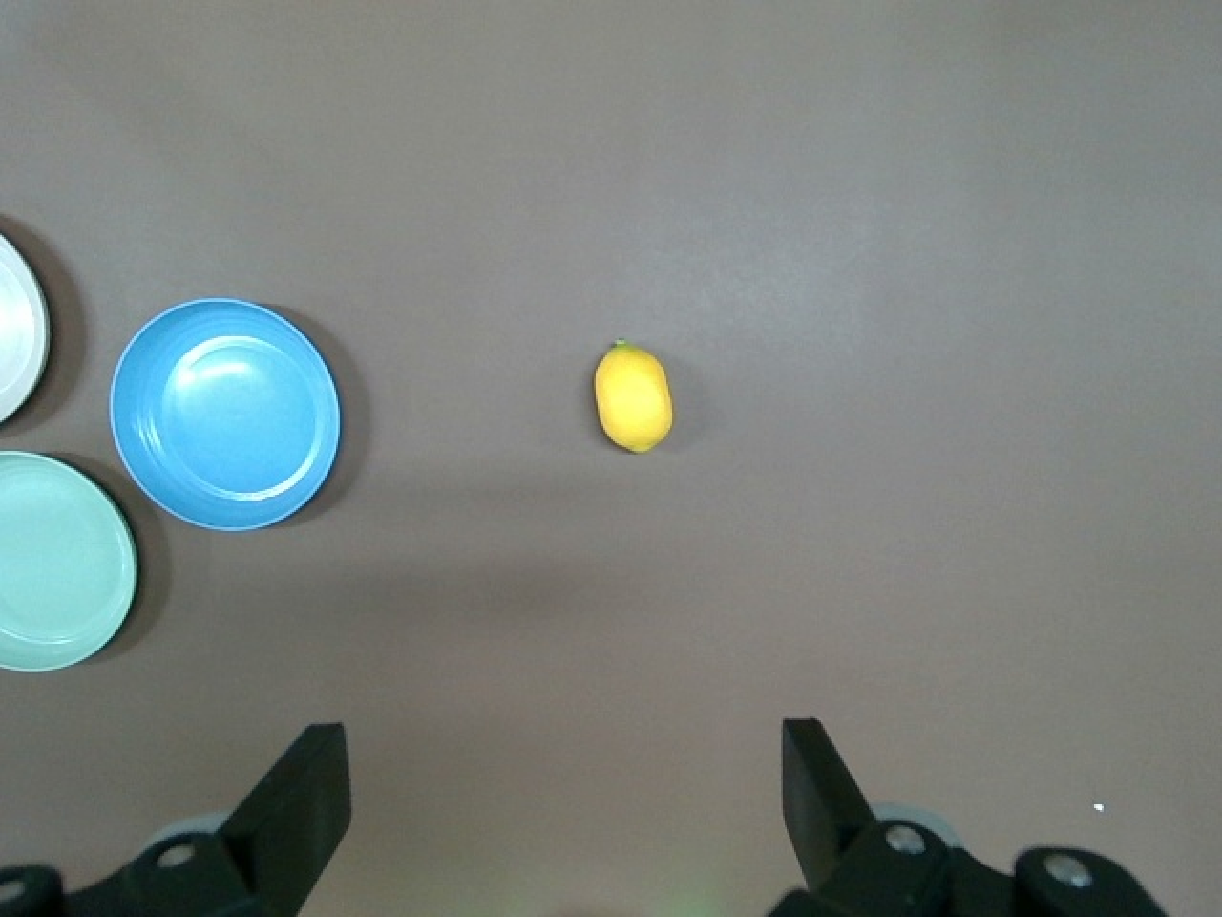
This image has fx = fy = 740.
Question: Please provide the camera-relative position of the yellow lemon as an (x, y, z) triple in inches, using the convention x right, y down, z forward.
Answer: (0.5, -2.6, 22.6)

